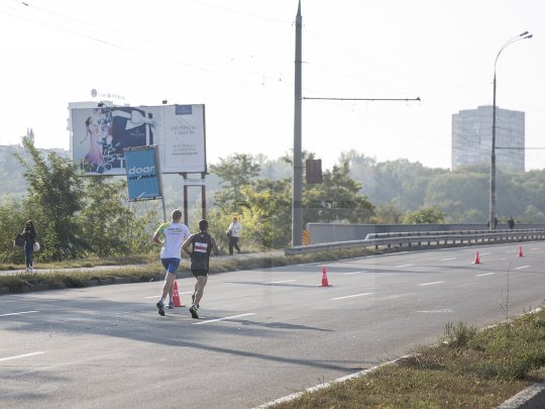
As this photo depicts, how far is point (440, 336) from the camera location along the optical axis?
11.9m

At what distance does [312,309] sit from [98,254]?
32862mm

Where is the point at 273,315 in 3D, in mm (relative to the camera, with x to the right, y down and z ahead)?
(9, 1933, 15500)

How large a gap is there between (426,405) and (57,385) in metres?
3.71

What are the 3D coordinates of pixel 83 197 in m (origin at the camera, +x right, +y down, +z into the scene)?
(-9.75, -0.36, 45.79)

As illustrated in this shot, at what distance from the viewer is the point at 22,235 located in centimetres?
2941

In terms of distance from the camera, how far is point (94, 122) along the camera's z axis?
148 ft

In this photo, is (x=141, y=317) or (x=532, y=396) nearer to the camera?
(x=532, y=396)

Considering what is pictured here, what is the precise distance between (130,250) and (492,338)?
41483 mm

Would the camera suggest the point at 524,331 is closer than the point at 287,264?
Yes

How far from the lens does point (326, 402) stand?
7.54 metres

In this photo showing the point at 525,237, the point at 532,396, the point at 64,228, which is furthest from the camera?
the point at 525,237

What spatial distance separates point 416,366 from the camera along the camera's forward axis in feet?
30.8

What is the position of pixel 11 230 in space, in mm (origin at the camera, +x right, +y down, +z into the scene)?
(-13033, 1311, 44395)

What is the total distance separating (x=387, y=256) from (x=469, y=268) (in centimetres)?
1033

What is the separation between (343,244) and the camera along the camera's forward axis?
4089 cm

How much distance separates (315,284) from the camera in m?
23.6

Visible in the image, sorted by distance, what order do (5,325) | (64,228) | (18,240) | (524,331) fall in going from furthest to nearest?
(64,228) → (18,240) → (5,325) → (524,331)

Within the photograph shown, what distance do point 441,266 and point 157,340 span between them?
2169 centimetres

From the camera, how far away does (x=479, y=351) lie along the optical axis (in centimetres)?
1028

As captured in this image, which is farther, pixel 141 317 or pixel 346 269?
pixel 346 269

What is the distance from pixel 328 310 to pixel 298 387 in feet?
25.2

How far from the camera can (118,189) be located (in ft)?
180
